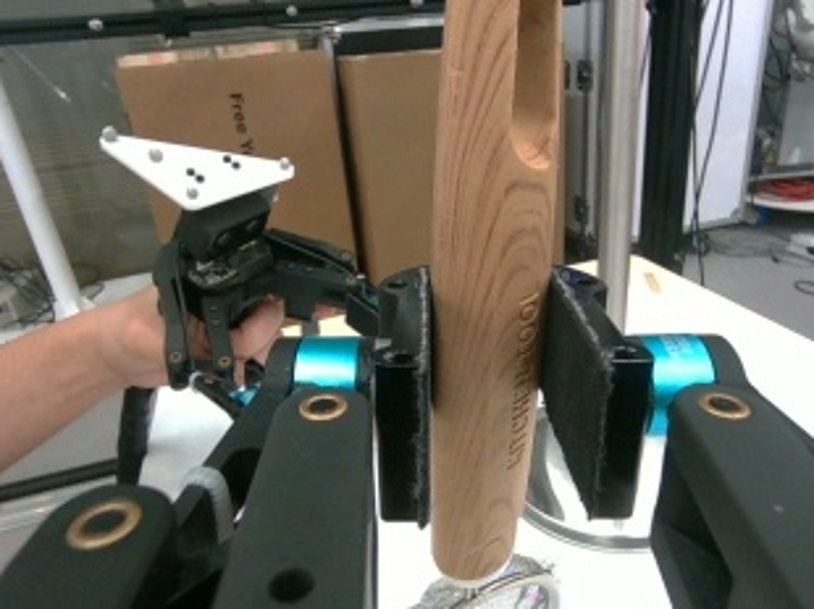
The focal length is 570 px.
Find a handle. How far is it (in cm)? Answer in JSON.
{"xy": [502, 53], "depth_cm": 8.2}
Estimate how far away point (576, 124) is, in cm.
214.5
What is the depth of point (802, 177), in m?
2.682
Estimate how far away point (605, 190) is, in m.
0.314
